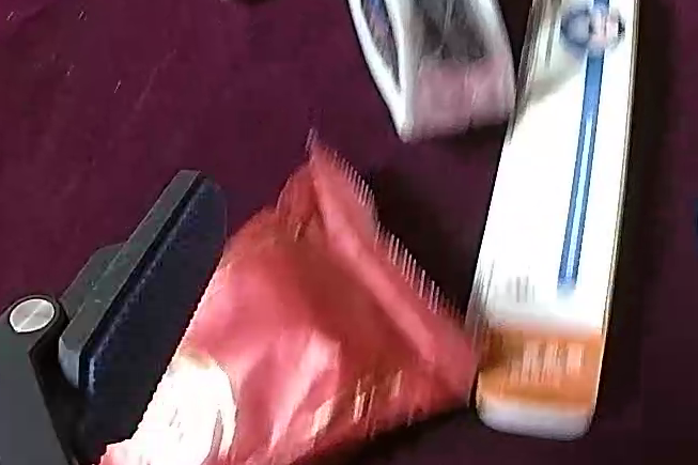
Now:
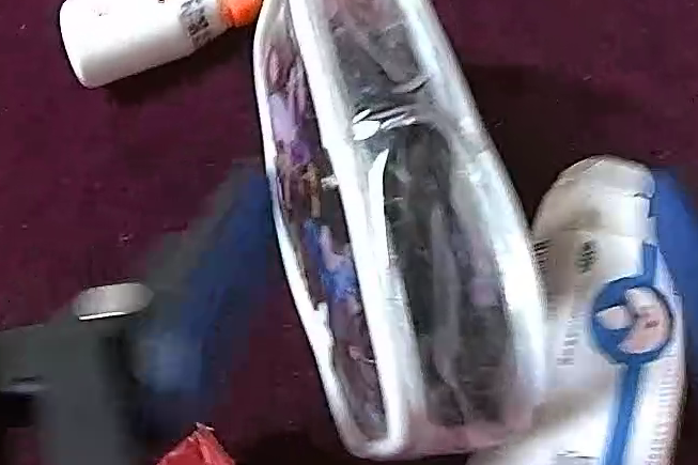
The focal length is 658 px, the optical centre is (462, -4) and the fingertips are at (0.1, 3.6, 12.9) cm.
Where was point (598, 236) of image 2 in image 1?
out of view
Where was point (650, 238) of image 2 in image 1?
out of view
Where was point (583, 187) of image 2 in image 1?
out of view
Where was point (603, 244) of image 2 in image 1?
out of view
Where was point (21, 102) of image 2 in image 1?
[174, 29]
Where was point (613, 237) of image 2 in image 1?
out of view
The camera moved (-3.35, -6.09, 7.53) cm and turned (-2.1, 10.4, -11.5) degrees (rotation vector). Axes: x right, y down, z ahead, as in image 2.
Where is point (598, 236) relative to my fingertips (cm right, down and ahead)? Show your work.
Match in image 1: out of view, so can't triangulate
Estimated depth ≈ 13.6 cm
Right of the camera ≈ 3.0 cm
Down from the camera ≈ 5.3 cm
From the fingertips = (right, down, depth) − fingertips = (3.0, 5.3, 13.6) − (0.1, 3.6, 12.9) = (2.9, 1.7, 0.7) cm
If I closed now, would that point be between the fingertips? maybe
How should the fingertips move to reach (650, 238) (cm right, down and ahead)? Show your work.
Match in image 1: out of view, so can't triangulate
Estimated depth ≈ 13.5 cm
Right of the camera ≈ 4.2 cm
Down from the camera ≈ 5.4 cm
From the fingertips = (right, down, depth) − fingertips = (4.2, 5.4, 13.5) − (0.1, 3.6, 12.9) = (4.1, 1.8, 0.6) cm
If I closed now, would that point be between the fingertips? no
